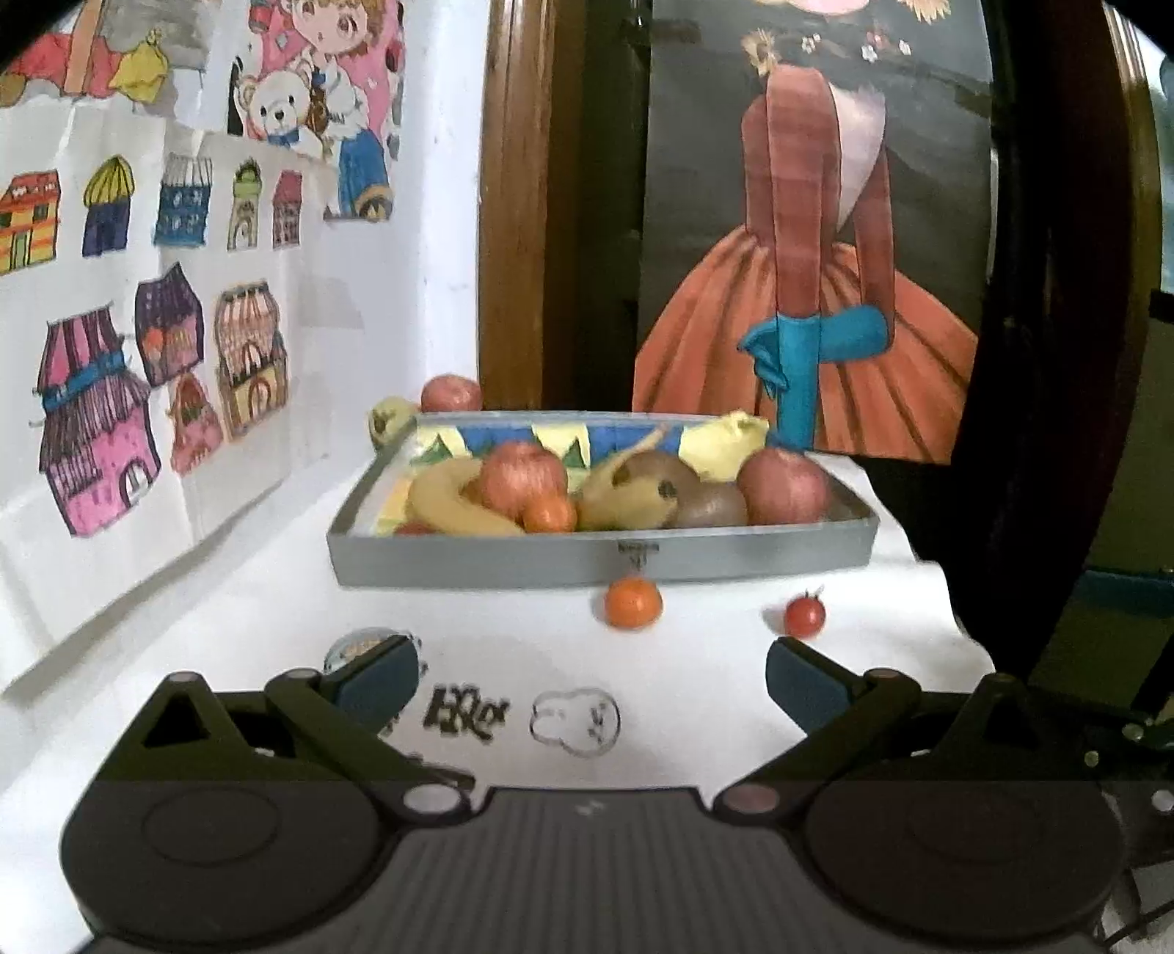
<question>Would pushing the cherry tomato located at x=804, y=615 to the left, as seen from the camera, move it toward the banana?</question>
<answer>Yes</answer>
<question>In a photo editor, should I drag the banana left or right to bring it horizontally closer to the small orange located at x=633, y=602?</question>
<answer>Right</answer>
